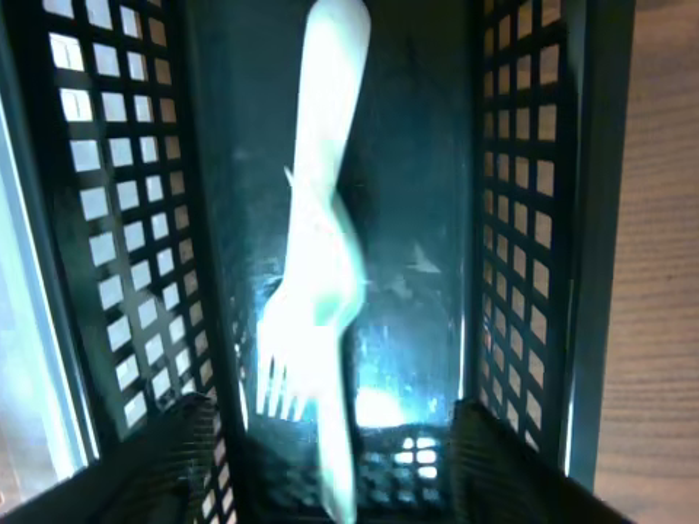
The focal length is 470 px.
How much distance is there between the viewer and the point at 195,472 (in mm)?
89

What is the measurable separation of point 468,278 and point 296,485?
122 mm

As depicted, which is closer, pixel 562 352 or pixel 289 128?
pixel 562 352

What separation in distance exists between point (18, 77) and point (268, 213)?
9.7cm

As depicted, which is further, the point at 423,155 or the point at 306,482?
the point at 306,482

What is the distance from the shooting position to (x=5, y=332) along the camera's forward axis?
20.8 cm

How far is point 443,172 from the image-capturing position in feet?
0.568

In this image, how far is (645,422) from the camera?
0.666ft

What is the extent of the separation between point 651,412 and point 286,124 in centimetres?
19.0

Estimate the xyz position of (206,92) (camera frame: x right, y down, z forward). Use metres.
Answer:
(-0.053, -0.062, 0.171)

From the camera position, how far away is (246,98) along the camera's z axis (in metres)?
0.171

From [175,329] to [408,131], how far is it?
0.107 metres

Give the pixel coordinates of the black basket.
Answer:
(530, 219)

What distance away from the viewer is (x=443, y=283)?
18.4 centimetres

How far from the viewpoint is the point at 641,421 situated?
20.3 centimetres

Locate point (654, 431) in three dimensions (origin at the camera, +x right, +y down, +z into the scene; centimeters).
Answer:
(12.8, 7.2, 20.4)

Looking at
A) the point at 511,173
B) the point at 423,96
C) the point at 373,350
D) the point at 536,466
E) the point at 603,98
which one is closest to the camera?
the point at 536,466

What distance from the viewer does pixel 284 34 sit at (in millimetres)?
165
